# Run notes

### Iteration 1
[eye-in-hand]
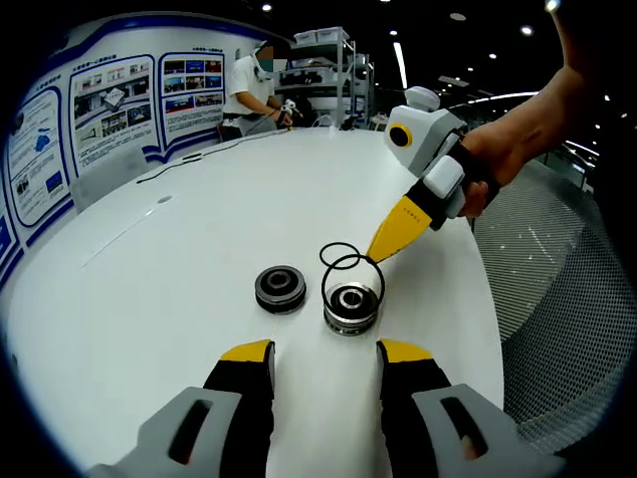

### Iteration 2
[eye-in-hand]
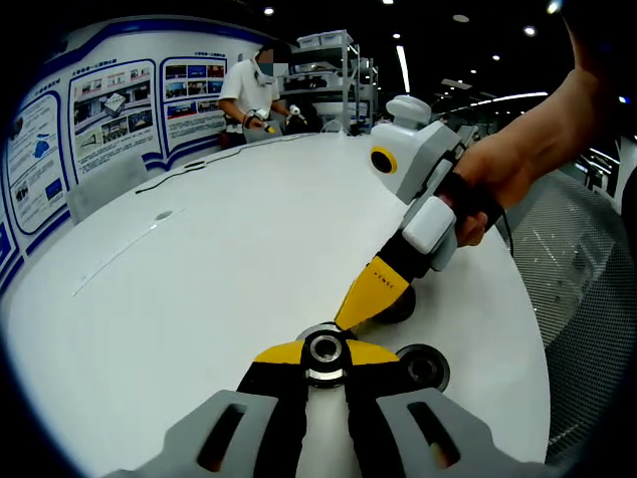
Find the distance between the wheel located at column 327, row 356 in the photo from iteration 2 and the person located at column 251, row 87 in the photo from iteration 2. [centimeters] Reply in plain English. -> The vector from the wheel located at column 327, row 356 in the photo from iteration 2 to the person located at column 251, row 87 in the photo from iteration 2 has a length of 153.2 centimeters.
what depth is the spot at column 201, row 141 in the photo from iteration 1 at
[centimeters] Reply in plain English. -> Relative to the camera, the spot at column 201, row 141 in the photo from iteration 1 sits at a depth of 205.2 centimeters.
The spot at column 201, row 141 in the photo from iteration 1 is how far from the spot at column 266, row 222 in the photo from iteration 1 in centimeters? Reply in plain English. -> As the crow flies, the spot at column 266, row 222 in the photo from iteration 1 to the spot at column 201, row 141 in the photo from iteration 1 is 247.0 centimeters.
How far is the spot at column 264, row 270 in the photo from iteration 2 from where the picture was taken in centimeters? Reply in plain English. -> Looking through the camera, the spot at column 264, row 270 in the photo from iteration 2 is about 21.0 centimeters away.
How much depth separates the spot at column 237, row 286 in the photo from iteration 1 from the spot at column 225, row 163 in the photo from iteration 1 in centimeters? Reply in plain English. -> The extra depth of the spot at column 225, row 163 in the photo from iteration 1 over the spot at column 237, row 286 in the photo from iteration 1 is 43.2 centimeters.
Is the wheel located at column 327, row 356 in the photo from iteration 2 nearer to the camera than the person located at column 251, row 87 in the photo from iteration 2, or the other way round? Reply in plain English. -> Of the person located at column 251, row 87 in the photo from iteration 2 and the wheel located at column 327, row 356 in the photo from iteration 2, the shallower in depth is the wheel.
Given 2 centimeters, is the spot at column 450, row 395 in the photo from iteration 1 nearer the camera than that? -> No
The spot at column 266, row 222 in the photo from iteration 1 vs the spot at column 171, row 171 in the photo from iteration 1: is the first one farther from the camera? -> No
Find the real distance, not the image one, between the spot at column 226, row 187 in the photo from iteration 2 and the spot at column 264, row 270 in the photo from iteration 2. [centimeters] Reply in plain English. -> The distance separating the spot at column 226, row 187 in the photo from iteration 2 and the spot at column 264, row 270 in the photo from iteration 2 is roughly 33.5 centimeters.
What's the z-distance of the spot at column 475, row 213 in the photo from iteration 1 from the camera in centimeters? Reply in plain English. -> The distance between the lens and the spot at column 475, row 213 in the photo from iteration 1 is 18.2 centimeters.
